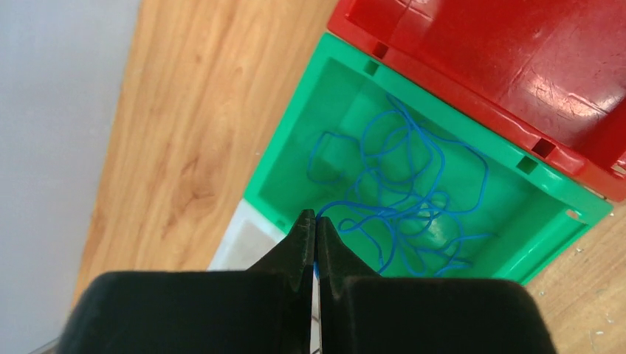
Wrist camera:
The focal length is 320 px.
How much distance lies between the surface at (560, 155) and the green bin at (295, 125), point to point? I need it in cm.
13.5 cm

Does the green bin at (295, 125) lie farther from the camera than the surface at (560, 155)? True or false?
true

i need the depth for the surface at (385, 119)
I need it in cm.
24.5 cm

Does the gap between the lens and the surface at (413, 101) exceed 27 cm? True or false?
false

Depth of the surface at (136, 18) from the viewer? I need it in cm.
34.0 cm

